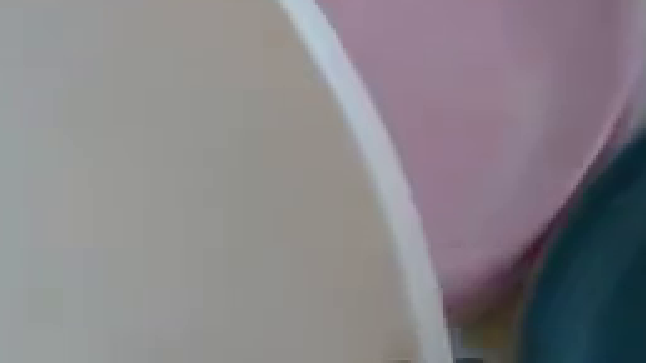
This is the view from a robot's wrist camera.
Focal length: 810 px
Query: how far behind the spot at pixel x=116, y=191, depth-wise, is the spot at pixel x=627, y=261? Answer in cm. A rough figure will do. Number only.
Result: 11
Query: Which is the closer of the two, the spot at pixel x=604, y=256 or the spot at pixel x=434, y=16?
Result: spot at pixel x=604, y=256
Query: Please give distance of the spot at pixel x=116, y=191 from the spot at pixel x=592, y=116. Answer in cm. A rough figure will do. Number only.
Result: 21
Query: Looking at this photo, would you say the spot at pixel x=394, y=116 is nearer to the camera than the spot at pixel x=592, y=116?
Result: no
